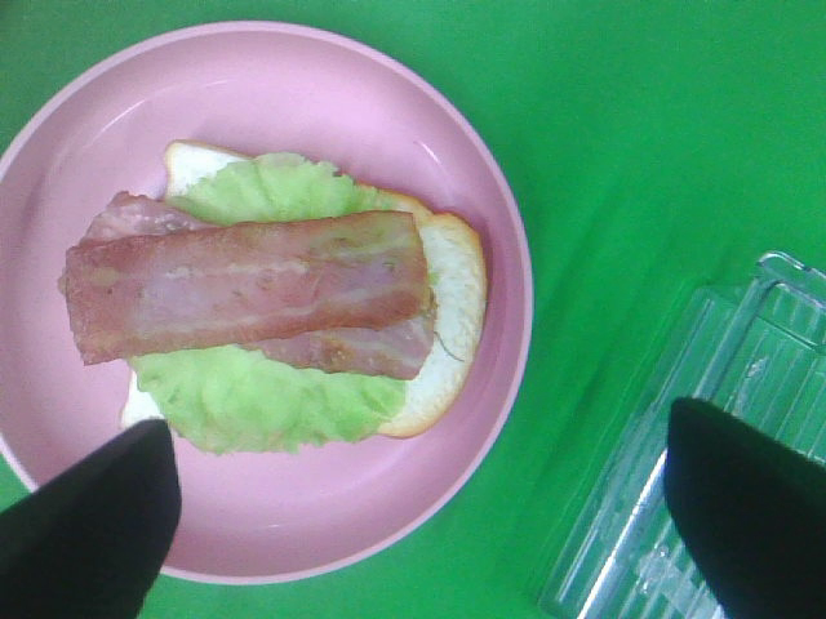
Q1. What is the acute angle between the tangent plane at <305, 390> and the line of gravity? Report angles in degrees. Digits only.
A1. 88

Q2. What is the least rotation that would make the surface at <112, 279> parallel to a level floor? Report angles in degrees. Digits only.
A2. 8

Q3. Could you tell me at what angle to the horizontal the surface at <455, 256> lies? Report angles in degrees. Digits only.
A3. 3

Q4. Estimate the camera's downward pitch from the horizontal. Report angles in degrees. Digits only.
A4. 76

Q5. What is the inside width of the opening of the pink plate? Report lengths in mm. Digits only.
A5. 198

